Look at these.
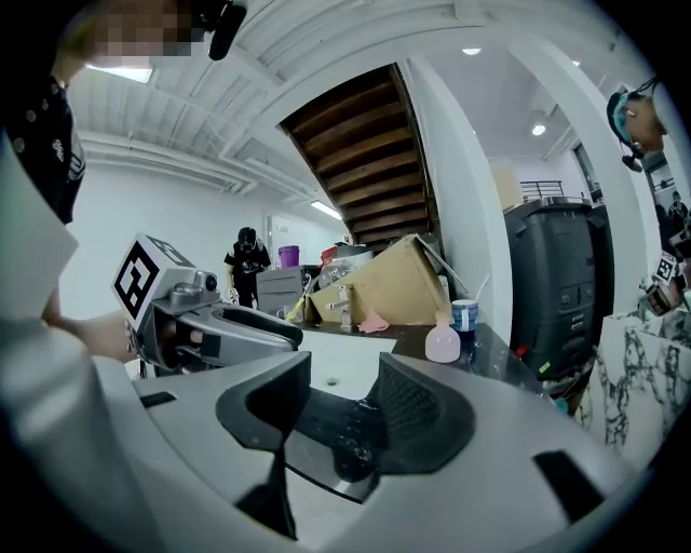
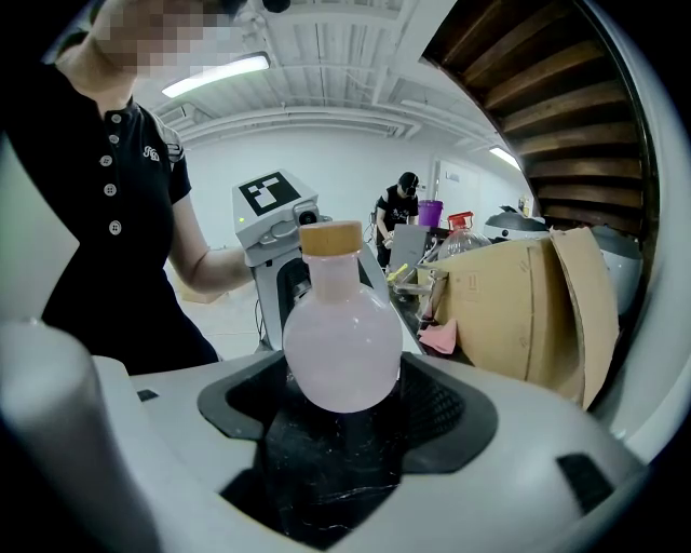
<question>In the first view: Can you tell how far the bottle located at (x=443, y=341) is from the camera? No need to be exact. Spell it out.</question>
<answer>Thirty centimetres</answer>
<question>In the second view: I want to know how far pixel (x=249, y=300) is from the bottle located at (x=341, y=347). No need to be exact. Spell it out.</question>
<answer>Two hundred thirty-six centimetres</answer>
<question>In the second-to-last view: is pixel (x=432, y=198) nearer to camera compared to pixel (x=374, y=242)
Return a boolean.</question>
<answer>True</answer>
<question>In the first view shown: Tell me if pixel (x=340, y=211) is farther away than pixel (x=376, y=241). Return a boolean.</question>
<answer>False</answer>
